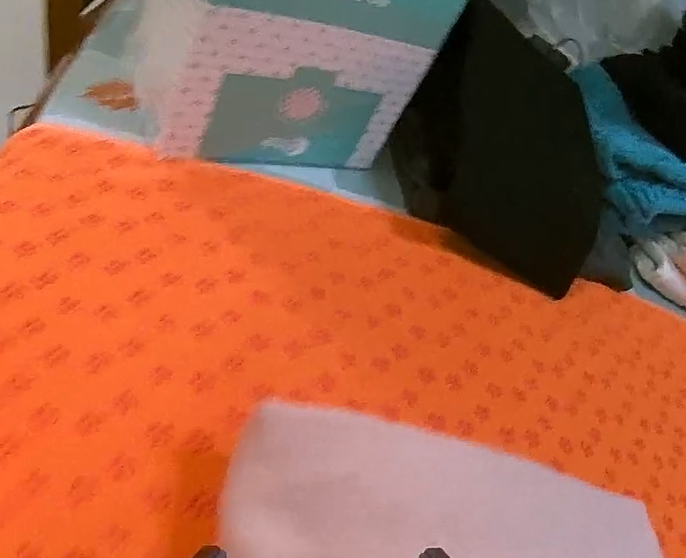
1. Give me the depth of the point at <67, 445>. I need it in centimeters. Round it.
21
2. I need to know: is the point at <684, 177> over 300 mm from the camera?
yes
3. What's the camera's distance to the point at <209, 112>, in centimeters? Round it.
34
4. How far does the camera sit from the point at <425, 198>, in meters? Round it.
0.42
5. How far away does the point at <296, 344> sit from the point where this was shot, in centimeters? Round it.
29
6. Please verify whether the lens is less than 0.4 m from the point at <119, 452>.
yes
